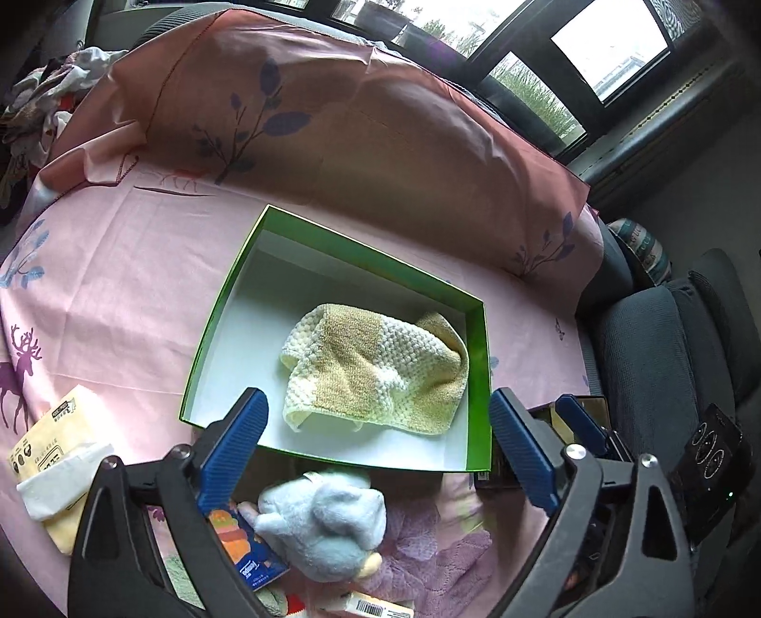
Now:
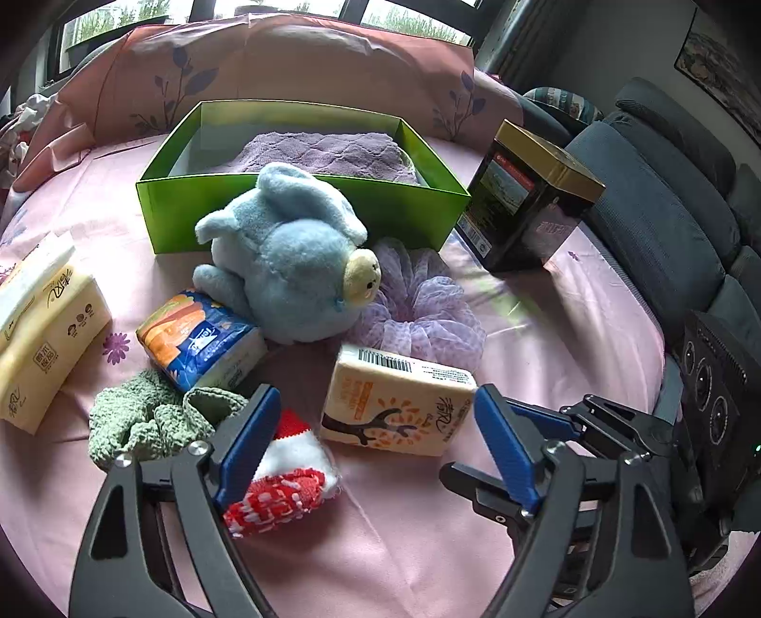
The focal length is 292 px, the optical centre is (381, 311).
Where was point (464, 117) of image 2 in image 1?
[546, 259]
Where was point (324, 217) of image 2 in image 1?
[357, 541]
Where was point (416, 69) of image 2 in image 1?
[525, 193]
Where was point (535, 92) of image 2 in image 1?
[622, 226]
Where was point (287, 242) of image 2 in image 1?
[325, 558]
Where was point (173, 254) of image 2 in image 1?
hidden
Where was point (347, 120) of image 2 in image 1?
[427, 288]
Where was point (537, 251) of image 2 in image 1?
hidden
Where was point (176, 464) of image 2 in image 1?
on the gripper
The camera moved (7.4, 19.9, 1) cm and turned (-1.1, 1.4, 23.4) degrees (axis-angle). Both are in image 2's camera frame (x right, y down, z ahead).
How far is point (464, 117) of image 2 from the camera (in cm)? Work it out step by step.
Same point in image 1: (546, 259)
Lens distortion: too large to triangulate
Depth by eye ~ 55.1 cm
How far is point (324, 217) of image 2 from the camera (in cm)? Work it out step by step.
Same point in image 1: (357, 541)
Lens distortion: too large to triangulate
Depth by eye ~ 14.7 cm
